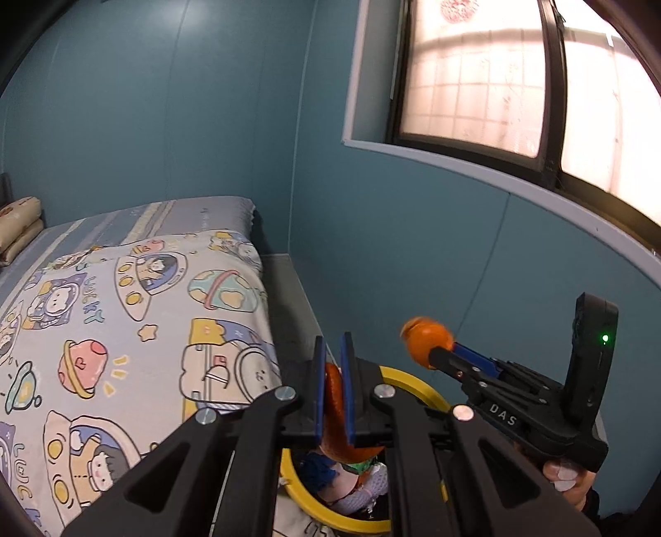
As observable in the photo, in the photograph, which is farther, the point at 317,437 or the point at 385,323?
the point at 385,323

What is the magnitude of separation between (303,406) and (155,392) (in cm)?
39.1

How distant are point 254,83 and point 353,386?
1.709 metres

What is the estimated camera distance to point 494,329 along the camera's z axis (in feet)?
1.121

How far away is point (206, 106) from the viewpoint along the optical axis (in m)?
1.138

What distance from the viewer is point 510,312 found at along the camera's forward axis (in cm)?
31.2

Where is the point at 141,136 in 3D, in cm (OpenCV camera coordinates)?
(-118.5, -90.5, 106.5)

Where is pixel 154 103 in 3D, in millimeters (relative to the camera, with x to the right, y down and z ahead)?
(-1087, -1089, 983)

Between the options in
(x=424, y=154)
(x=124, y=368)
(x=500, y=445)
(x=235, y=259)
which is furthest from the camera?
(x=235, y=259)

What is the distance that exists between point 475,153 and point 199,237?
91.3 centimetres

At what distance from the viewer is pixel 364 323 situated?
2.590 ft

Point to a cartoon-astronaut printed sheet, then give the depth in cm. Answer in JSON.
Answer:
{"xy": [123, 331], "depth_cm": 40.7}

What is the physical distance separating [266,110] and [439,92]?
1.135 metres

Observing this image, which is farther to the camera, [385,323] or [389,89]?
[389,89]

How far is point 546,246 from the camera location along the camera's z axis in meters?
0.243

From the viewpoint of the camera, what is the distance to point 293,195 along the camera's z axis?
162.8cm

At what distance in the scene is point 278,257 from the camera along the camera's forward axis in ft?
5.937

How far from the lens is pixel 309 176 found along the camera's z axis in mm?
1230
